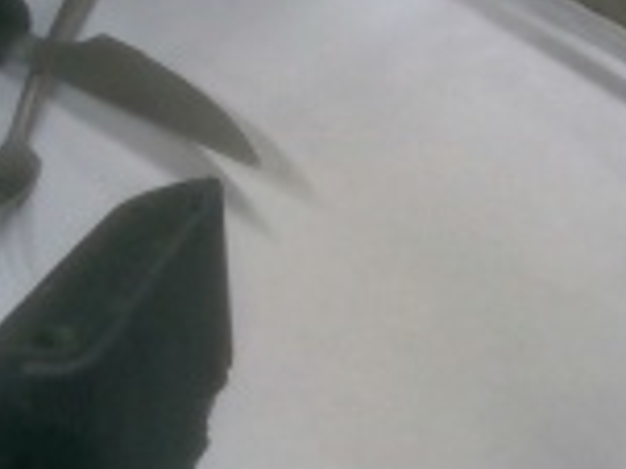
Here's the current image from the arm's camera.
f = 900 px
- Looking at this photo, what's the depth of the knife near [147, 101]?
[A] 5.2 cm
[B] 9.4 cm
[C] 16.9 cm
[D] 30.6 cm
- D
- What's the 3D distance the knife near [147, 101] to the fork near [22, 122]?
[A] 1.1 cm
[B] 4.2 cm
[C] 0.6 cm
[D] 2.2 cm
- B
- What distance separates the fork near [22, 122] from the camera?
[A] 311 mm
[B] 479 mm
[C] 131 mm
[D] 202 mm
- A
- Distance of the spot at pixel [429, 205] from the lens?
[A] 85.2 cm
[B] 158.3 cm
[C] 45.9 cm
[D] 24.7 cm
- D
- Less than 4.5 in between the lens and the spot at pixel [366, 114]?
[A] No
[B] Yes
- A
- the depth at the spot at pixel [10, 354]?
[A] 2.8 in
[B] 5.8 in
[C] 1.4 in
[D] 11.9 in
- A
